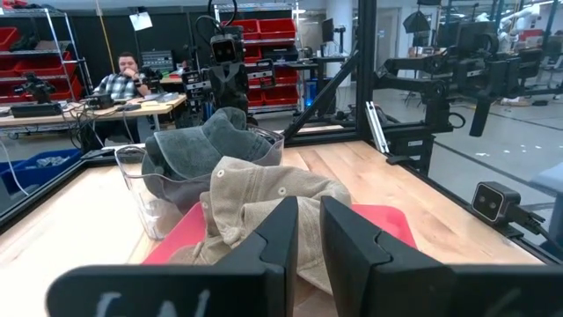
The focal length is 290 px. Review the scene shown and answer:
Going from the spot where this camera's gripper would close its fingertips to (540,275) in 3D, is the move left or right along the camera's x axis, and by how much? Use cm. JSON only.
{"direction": "right", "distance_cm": 2.1}

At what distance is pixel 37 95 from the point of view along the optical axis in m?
2.13

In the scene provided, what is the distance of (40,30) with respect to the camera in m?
4.14

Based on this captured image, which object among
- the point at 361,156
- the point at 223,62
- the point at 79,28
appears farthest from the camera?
the point at 79,28

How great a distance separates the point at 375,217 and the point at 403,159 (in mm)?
361

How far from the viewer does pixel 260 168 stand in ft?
0.93

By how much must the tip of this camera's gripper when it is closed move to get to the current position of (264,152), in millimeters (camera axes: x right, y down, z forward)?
(-43, -33, 367)

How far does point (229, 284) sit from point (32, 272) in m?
0.47

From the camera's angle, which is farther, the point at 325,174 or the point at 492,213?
the point at 325,174

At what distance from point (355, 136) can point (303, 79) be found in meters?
3.85

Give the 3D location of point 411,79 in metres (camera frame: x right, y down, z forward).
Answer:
(0.380, -0.243, 0.844)

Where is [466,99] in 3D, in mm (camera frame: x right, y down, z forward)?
(533, -181, 824)

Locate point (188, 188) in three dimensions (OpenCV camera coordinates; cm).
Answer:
(-14.1, 4.1, 42.3)

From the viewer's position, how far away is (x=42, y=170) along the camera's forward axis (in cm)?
274.5

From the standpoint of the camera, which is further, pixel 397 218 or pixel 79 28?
pixel 79 28

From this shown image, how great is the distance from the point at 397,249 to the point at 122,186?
641 millimetres

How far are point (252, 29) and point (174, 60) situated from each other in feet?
4.63

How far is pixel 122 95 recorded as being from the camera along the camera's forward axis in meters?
2.33

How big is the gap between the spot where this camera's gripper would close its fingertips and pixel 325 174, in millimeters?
492

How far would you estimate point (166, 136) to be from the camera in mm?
452

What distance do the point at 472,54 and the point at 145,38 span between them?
4.98 meters

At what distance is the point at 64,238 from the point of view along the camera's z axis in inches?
16.64

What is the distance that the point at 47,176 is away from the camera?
277.4 centimetres

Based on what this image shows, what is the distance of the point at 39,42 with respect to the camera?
4.14 m

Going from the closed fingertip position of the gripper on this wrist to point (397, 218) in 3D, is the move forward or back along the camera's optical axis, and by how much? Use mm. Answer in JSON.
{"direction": "forward", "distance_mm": 203}

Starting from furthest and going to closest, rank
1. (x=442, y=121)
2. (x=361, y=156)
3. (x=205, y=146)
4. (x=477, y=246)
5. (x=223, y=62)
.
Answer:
(x=442, y=121), (x=361, y=156), (x=223, y=62), (x=205, y=146), (x=477, y=246)

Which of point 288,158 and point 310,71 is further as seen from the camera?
point 310,71
